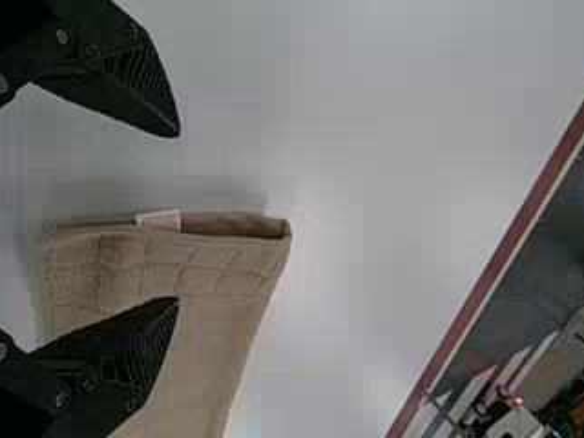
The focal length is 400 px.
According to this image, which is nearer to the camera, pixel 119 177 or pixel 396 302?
pixel 119 177

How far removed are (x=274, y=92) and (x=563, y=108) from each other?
0.408 meters

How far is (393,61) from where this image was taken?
0.945 feet

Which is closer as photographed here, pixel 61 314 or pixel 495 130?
pixel 61 314

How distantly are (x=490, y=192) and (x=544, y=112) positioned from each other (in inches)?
4.41

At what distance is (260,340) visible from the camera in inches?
15.33

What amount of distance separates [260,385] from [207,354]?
0.360ft

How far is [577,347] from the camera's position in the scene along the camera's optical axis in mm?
6327

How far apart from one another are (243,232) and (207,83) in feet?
0.343

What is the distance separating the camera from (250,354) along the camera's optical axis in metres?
0.396

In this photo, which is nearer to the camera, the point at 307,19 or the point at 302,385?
the point at 307,19

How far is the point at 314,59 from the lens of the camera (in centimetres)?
25.7

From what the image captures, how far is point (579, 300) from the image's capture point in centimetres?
503.8

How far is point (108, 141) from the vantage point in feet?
0.731

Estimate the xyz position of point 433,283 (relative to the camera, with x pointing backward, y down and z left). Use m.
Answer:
(-0.524, 0.088, -0.193)

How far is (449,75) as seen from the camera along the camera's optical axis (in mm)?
326

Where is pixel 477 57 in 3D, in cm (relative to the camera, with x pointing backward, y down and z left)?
(-33.2, -14.2, -16.3)
